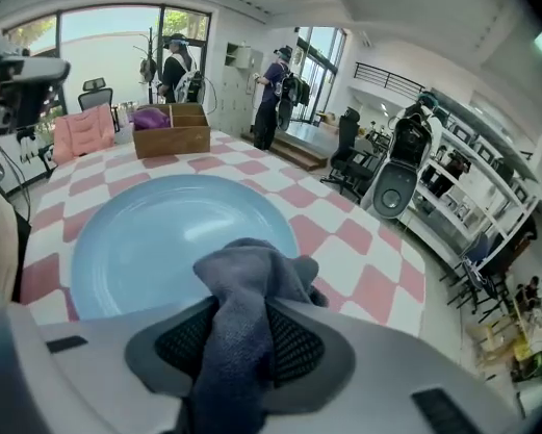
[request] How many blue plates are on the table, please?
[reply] One blue plate.
[request] Tell me the distance from the camera to the light blue plate at column 149, row 239. (Unit: inches)
[reply] 5.9
[request] What's the length of the vector from the spot at column 129, row 135 to the spot at column 172, row 138, in inches?
[reply] 115.7
[request] camera to the spot at column 227, row 183 distance pls
(Unit: inches)
[reply] 9.3
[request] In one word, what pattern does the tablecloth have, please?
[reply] Checkered
[request] I need the actual distance from the spot at column 222, row 97 to the light blue plate at column 149, row 239, not the on-screen one. (Unit: inches)
[reply] 127.5
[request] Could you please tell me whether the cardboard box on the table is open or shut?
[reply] The cardboard box is open at the top.
